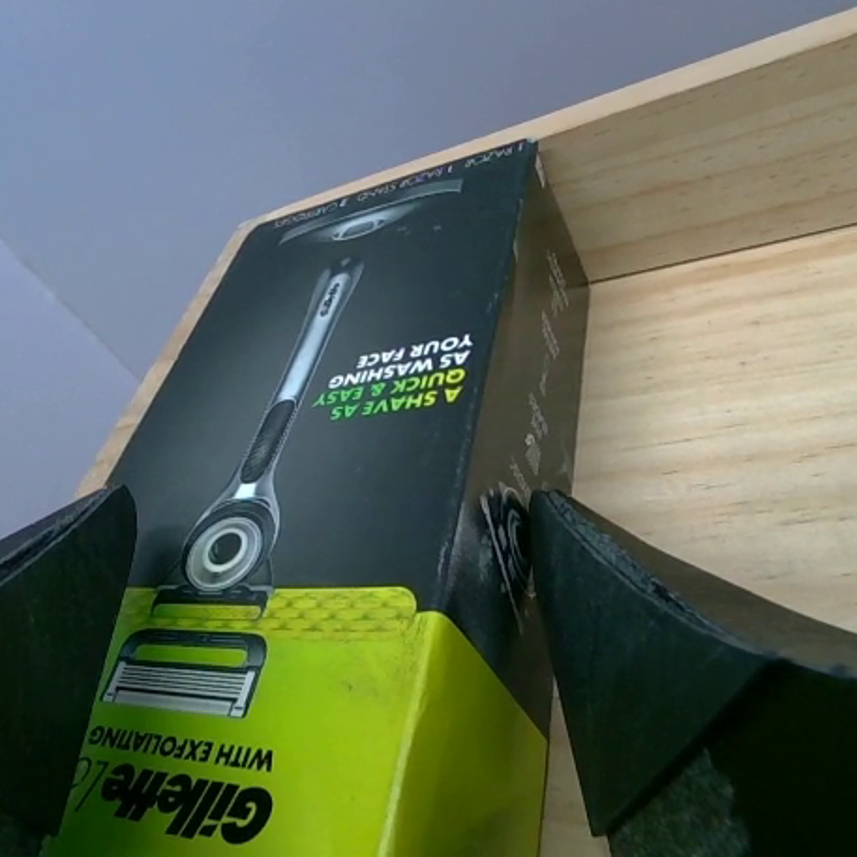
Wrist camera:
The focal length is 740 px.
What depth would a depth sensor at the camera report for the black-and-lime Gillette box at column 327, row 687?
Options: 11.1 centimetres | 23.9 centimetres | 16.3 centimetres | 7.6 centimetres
11.1 centimetres
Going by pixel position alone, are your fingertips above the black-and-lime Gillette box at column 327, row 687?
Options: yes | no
yes
